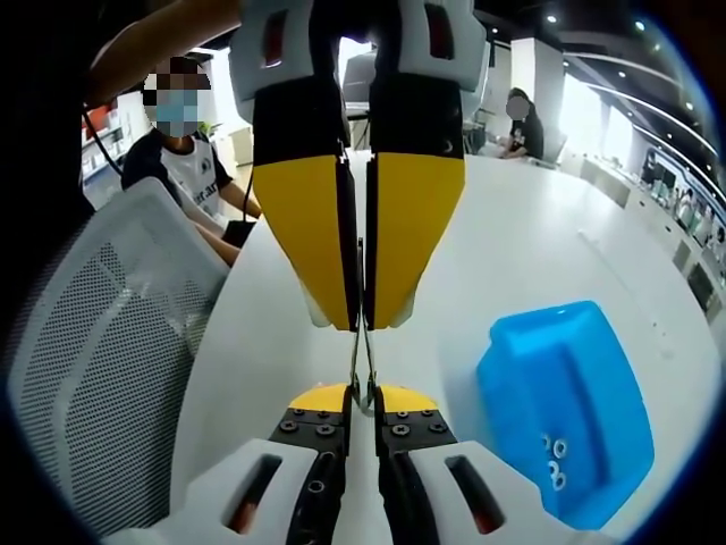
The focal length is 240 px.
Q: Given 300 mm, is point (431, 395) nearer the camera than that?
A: yep
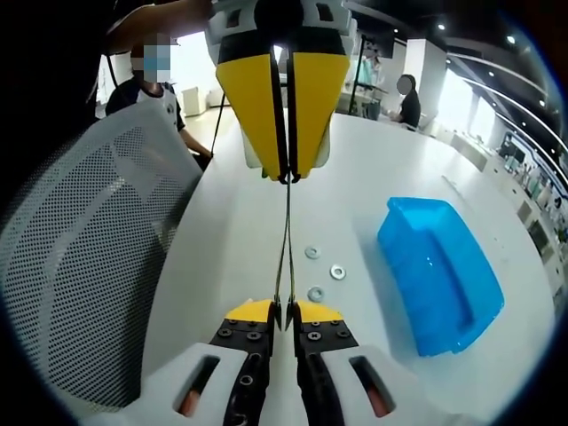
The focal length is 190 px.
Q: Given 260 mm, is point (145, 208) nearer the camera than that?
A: yep
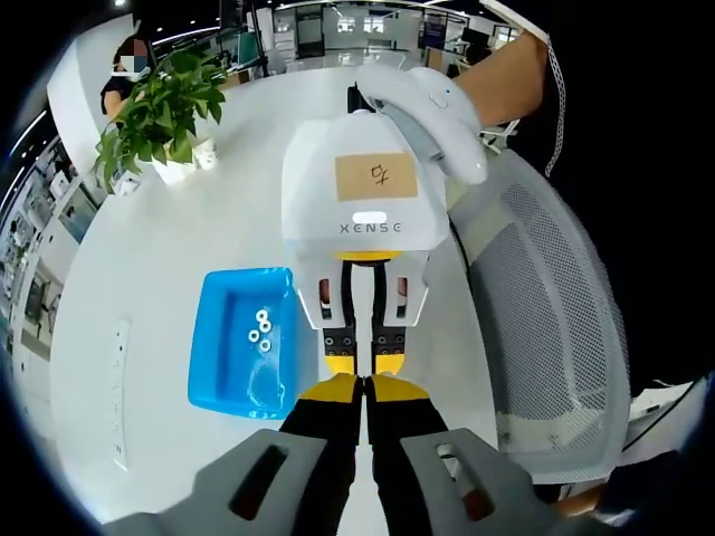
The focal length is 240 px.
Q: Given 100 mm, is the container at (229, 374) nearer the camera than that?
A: nope
